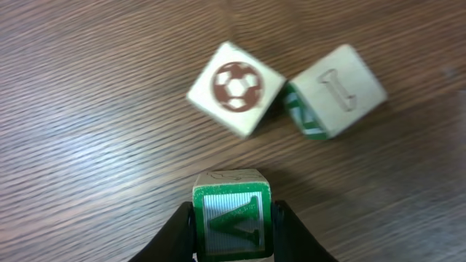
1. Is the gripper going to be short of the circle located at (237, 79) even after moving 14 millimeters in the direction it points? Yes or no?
Yes.
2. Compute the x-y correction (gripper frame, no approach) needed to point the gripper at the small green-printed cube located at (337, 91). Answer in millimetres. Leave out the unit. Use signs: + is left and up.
-45, 44
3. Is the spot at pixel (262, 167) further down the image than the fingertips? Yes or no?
No.
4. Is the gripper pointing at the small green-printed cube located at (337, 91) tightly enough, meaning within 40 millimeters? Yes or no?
No.
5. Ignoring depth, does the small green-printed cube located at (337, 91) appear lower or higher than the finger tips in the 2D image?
Higher.
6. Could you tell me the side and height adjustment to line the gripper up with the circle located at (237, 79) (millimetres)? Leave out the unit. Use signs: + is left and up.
-2, 48
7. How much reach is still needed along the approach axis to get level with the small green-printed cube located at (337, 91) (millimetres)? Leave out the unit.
26
